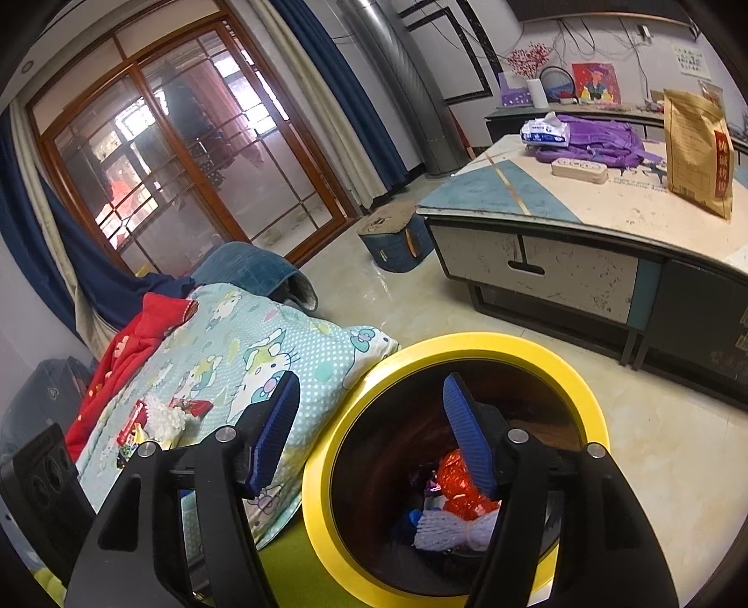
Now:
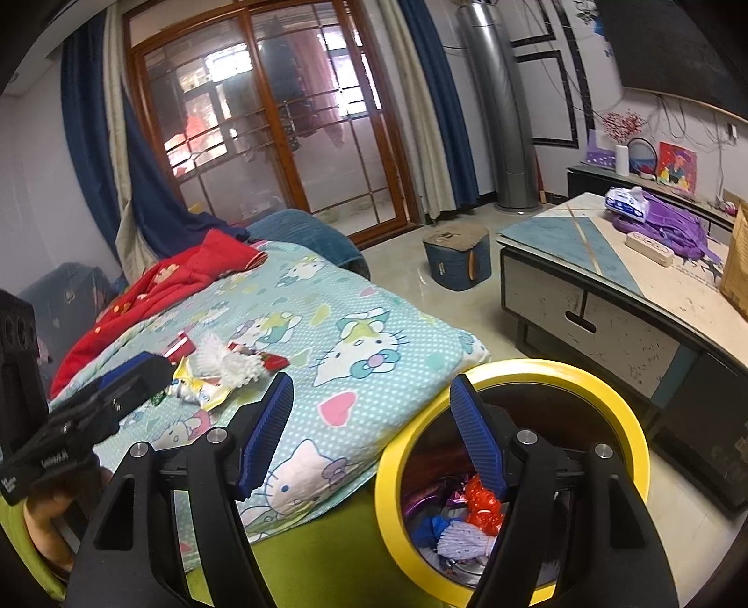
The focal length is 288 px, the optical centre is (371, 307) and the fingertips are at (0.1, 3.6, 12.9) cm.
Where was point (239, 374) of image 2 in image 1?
[166, 428]
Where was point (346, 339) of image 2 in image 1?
[249, 369]
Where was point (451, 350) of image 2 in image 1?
[340, 354]
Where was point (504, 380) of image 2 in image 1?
[418, 366]
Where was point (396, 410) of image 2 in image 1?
[292, 430]
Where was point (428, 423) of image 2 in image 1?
[345, 433]
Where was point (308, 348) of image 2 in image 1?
[226, 386]
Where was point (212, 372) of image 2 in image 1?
[155, 431]
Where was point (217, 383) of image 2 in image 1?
[158, 439]
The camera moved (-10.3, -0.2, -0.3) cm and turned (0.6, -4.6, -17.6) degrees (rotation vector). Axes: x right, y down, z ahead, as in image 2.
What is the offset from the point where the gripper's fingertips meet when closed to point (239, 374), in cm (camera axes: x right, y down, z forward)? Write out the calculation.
In image 1: (166, 428)
Lens distortion: too large to triangulate
Depth ≈ 25.6 cm
Right of the camera ≈ -13.0 cm
Down from the camera ≈ 6.6 cm
From the fingertips = (right, down, depth) − fingertips = (-13.0, 6.6, 25.6) − (0.1, 3.6, 12.9) = (-13.1, 3.0, 12.7) cm
Between the fingers? no
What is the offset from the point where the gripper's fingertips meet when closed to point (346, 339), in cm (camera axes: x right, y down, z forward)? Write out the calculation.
In image 1: (249, 369)
Lens distortion: too large to triangulate
Depth ≈ 31.9 cm
Right of the camera = (x − centre x) × depth / focal length = (346 − 371) × 31.9 / 288 = -2.8 cm
Down from the camera = (y − centre y) × depth / focal length = (339 − 307) × 31.9 / 288 = 3.5 cm
From the fingertips = (right, down, depth) − fingertips = (-2.8, 3.5, 31.9) − (0.1, 3.6, 12.9) = (-2.9, -0.1, 19.0) cm
Between the fingers? no
